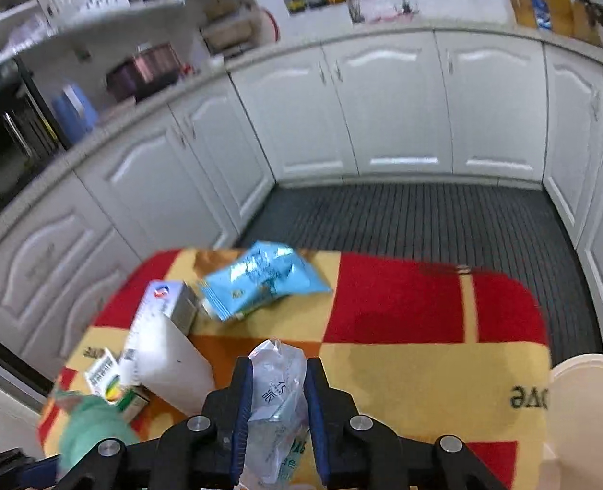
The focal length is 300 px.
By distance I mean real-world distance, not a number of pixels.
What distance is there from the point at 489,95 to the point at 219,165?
1153mm

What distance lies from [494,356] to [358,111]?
1.194m

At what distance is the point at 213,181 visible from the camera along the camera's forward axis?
3.742 ft

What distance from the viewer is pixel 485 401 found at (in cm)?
16.7

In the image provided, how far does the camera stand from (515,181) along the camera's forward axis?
3.597 feet

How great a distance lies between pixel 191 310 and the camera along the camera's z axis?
311 millimetres

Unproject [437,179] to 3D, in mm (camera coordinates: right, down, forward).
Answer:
(633, -321, 1264)

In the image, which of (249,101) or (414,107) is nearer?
(414,107)

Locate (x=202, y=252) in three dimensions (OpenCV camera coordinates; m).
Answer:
(-0.147, 0.009, 0.424)

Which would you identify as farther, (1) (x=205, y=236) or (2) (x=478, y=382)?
(1) (x=205, y=236)

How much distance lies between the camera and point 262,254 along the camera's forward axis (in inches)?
12.05

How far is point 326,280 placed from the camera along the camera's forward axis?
308 mm

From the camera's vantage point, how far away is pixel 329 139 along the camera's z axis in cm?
132.8

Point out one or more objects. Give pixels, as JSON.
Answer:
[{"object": "crumpled clear wrapper", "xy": [277, 412]}]

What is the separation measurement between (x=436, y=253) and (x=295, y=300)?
83.6cm

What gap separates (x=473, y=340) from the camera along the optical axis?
8.21 inches

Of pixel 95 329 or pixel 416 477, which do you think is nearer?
pixel 416 477

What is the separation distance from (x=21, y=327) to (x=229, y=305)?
0.641 meters
